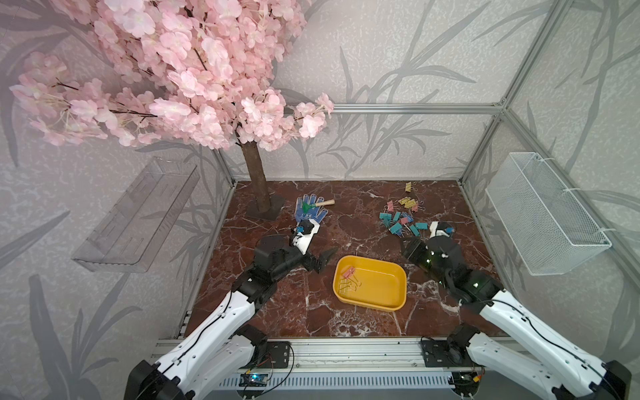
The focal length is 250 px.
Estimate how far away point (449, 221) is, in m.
1.079
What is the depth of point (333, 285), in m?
0.827
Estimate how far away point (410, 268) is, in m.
0.935
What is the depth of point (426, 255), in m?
0.651
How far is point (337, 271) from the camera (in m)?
0.861
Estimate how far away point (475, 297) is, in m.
0.508
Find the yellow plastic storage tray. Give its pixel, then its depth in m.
(385, 283), 0.898 m
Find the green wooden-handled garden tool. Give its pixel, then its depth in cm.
(306, 206), 111.6 cm
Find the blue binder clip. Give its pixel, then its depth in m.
(404, 215), 1.057 m
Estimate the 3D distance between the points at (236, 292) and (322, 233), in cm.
52.5
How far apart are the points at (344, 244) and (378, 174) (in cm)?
43.8
